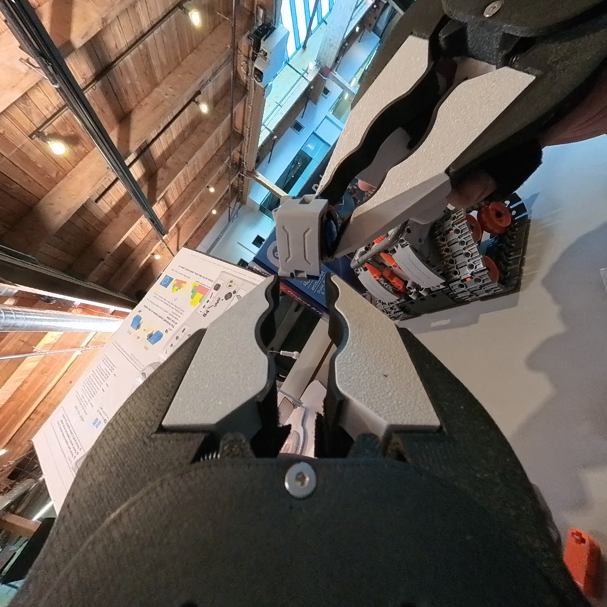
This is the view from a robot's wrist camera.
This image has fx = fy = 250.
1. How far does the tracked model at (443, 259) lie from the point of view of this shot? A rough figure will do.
26 cm
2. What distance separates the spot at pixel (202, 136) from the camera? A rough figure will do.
461 cm
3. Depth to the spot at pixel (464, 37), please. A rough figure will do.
12 cm
